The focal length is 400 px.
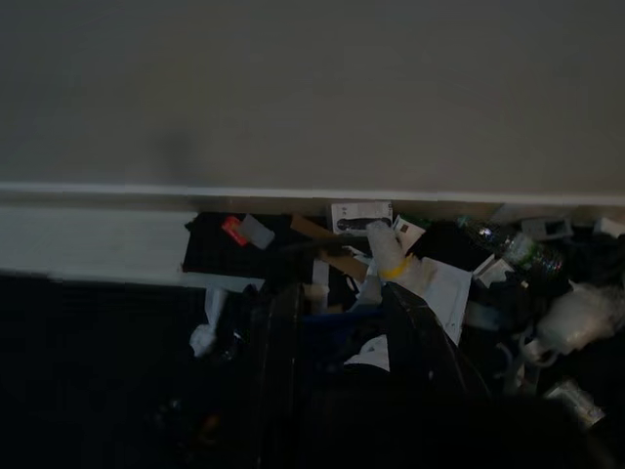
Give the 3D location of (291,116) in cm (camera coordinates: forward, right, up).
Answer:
(47.7, -3.0, 14.2)

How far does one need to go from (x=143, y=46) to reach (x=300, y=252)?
0.393m

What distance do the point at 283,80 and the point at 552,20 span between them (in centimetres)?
25.2

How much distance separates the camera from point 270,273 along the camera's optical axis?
0.671 m

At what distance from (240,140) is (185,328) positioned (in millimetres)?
334

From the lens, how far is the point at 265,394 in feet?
0.280

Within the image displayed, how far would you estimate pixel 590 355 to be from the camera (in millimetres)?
579

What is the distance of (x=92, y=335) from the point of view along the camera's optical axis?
667mm

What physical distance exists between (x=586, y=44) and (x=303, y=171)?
360 mm

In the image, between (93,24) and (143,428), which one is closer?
(93,24)

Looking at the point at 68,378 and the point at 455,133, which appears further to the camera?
the point at 68,378

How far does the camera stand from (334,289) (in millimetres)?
662

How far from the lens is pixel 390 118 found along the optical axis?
18.42 inches

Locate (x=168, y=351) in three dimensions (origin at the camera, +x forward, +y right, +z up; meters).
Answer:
(0.649, -0.243, -0.191)

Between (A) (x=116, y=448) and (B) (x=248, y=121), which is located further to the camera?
(A) (x=116, y=448)

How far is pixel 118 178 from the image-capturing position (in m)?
0.637

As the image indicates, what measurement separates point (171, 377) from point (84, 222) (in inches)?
13.29

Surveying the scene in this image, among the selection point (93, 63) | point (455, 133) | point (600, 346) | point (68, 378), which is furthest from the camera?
point (68, 378)

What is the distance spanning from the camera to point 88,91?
0.453 m

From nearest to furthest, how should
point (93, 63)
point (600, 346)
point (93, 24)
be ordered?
point (93, 24) < point (93, 63) < point (600, 346)

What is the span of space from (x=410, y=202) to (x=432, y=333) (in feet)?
1.859

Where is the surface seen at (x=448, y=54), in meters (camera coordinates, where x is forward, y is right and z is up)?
(0.376, 0.126, 0.172)

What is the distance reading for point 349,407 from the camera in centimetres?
7.3
